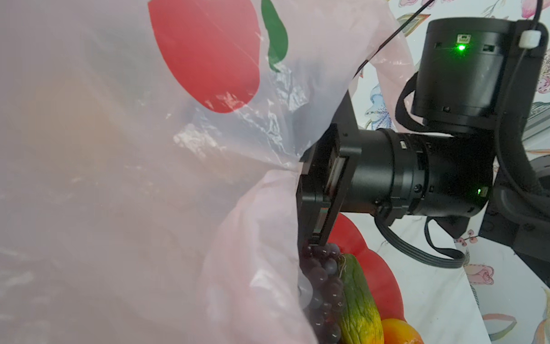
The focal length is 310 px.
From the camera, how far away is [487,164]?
0.625 ft

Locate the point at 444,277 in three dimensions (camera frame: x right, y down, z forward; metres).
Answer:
(0.342, 0.198, 0.592)

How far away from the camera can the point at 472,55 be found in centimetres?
16.7

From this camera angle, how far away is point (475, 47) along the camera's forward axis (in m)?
0.166

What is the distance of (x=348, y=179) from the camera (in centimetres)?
16.5

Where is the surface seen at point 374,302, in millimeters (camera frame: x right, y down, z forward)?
(116, 141, 346)

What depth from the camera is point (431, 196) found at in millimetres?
189

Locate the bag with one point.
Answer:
[51,194]

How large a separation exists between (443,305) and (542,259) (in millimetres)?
448

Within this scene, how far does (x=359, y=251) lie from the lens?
0.381m

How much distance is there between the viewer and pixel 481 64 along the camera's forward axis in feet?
0.546

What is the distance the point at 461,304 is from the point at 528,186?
537mm

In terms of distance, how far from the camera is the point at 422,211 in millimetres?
195
